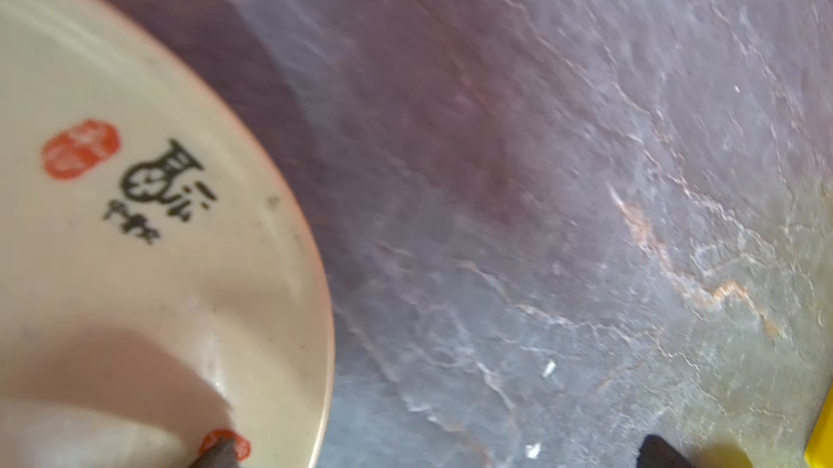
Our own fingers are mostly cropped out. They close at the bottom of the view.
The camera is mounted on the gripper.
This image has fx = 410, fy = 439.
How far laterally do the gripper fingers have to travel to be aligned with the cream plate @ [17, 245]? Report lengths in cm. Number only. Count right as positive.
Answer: -7.4
